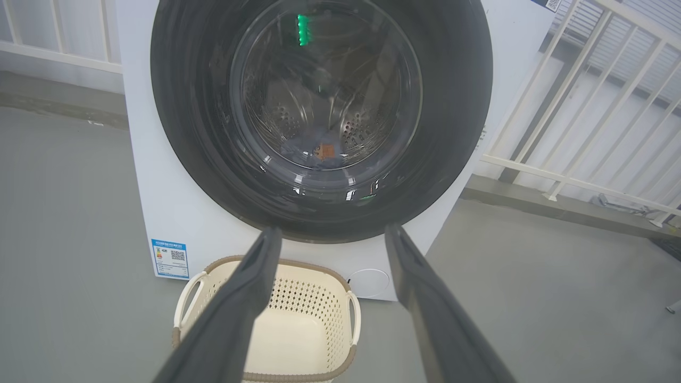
[request] Pick the farther one: point (281, 352) or point (146, 166).
[reply] point (281, 352)
[request] Pick the farther one: point (190, 214) or point (131, 199).
[reply] point (131, 199)
[request] Pick the farther one: point (567, 231) or point (106, 238).
[reply] point (567, 231)
[request] depth of point (541, 350)
[reply] 63.6cm
[request] distance point (106, 238) and point (281, 352)
[reply] 49.8cm
